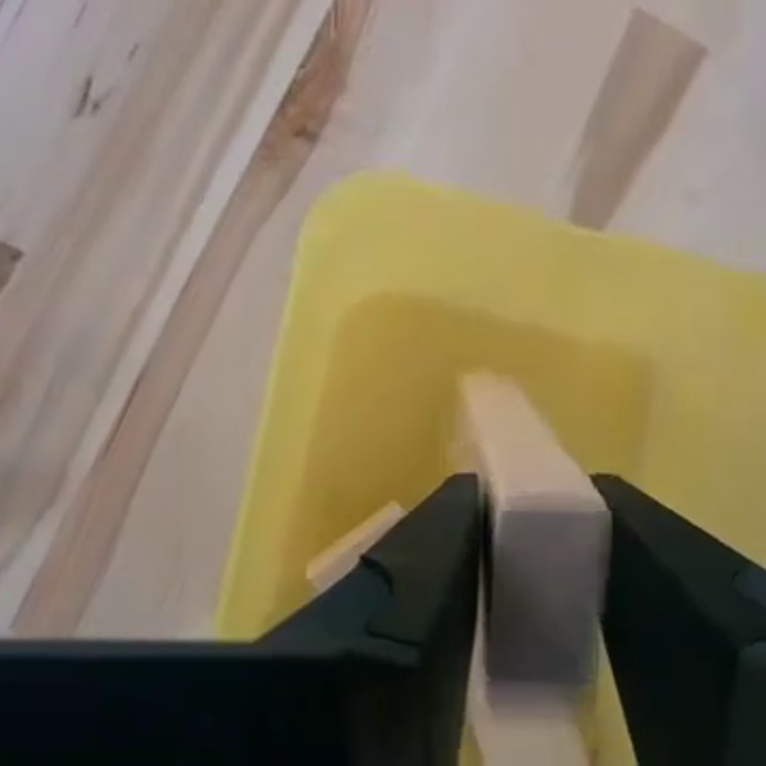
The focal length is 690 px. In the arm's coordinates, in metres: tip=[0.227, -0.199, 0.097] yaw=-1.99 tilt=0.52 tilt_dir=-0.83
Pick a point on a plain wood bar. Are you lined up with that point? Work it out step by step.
Plain wood bar: at (520, 456)
Spot straight below the gripper: (436, 493)
Error right in the image ≈ -0.005 m, after correcting for the viewing angle (in raw pixels, the point is right of the landing spot)
Error up in the image ≈ 0.008 m
Image right, in the arm's axes = (cos(yaw), sin(yaw)) = (cos(-1.99), sin(-1.99)) = (-0.407, -0.913)
Image up, in the arm's axes = (-sin(yaw), cos(yaw)) = (0.913, -0.407)
Move = error right × image right + error up × image up = -0.005 × (-0.407, -0.913) + 0.008 × (0.913, -0.407) = (0.009, 0.001) m
Target = tip + move = (0.227, -0.199) + (0.009, 0.001) = (0.236, -0.198) m
Length of the move = √(0.009² + 0.001²) = 0.009 m
Lined up (within 0.02 m)? 0.009 < 0.02, so yes
